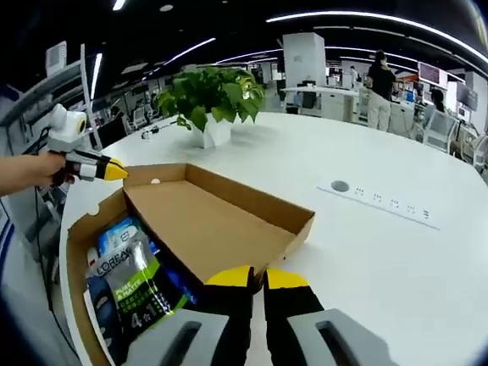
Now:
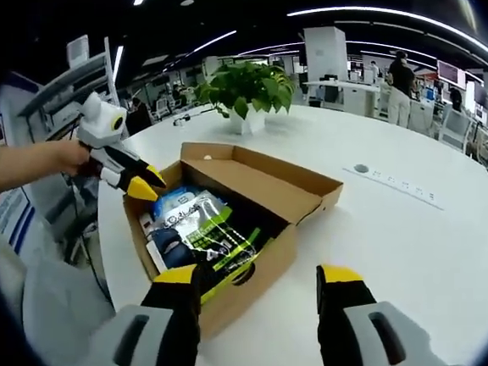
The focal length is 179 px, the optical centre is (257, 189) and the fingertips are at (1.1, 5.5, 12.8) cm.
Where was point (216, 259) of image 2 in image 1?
[140, 328]
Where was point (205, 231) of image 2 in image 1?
[132, 288]
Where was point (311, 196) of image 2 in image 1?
[276, 232]
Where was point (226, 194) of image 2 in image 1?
[157, 239]
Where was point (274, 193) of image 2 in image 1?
[230, 230]
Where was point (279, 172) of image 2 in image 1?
[238, 199]
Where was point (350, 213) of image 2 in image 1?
[325, 247]
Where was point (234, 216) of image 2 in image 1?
[160, 273]
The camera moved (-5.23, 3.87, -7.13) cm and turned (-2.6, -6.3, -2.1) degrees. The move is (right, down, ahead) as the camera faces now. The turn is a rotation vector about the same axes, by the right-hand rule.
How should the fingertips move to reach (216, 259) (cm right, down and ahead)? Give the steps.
Match in image 1: (140, 328)
Lens distortion: too large to triangulate
Depth: about 18.6 cm
Right of the camera: about -4.6 cm
Down from the camera: about 7.9 cm
From the fingertips = (right, down, depth) - fingertips = (-4.6, 7.9, 18.6) - (1.1, 5.5, 12.8) = (-5.7, 2.4, 5.8) cm
Between the fingers? no
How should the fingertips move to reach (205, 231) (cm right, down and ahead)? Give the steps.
Match in image 1: (132, 288)
Lens distortion: too large to triangulate
Depth: about 22.3 cm
Right of the camera: about -6.9 cm
Down from the camera: about 5.5 cm
From the fingertips = (right, down, depth) - fingertips = (-6.9, 5.5, 22.3) - (1.1, 5.5, 12.8) = (-8.0, 0.0, 9.5) cm
Between the fingers? no
